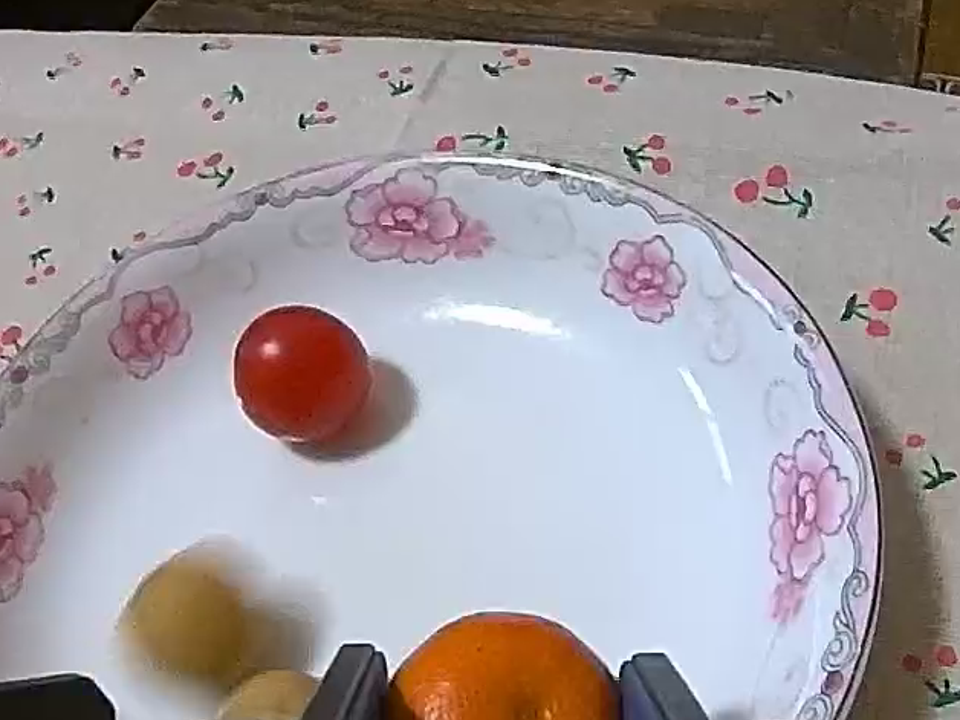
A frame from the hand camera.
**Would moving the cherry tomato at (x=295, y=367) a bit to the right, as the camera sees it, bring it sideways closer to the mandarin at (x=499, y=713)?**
Yes

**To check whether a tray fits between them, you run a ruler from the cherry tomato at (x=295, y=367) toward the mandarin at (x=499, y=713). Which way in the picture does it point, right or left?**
Right

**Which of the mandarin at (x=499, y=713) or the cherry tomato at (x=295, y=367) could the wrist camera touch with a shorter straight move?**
The mandarin

